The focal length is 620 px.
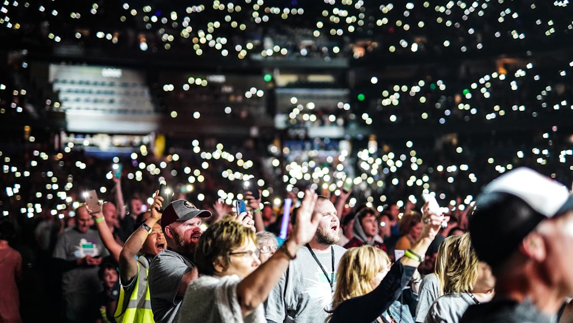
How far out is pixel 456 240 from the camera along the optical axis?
12.4 feet

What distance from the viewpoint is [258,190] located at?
262 inches

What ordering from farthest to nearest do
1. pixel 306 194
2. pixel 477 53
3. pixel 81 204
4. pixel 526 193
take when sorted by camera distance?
1. pixel 477 53
2. pixel 81 204
3. pixel 306 194
4. pixel 526 193

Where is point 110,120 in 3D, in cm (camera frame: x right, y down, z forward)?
(-864, -200, 3031)

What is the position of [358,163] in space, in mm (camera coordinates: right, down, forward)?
(3381, 107, 28734)

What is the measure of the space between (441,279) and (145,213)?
3.53 metres

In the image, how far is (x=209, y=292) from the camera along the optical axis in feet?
8.73

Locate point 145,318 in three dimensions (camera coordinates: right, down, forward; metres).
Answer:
(-1.02, 1.13, 4.43)

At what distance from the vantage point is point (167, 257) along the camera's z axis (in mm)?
3969

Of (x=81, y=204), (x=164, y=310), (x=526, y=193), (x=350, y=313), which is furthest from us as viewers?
(x=81, y=204)

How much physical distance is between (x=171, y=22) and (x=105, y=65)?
183 inches

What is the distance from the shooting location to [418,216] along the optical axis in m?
7.26

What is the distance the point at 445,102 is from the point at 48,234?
24.2 metres

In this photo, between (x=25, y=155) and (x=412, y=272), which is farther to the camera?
(x=25, y=155)

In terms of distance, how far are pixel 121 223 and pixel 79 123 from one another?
878 inches

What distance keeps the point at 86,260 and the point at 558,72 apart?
26151 mm

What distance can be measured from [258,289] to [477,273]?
62.6 inches

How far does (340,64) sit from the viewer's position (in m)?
34.6

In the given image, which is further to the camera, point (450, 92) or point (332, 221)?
point (450, 92)

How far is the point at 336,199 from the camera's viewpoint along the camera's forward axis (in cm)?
1081

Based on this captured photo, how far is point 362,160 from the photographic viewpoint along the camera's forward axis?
92.3 feet

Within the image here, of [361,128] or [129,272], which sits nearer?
[129,272]

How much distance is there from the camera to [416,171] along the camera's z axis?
25922mm
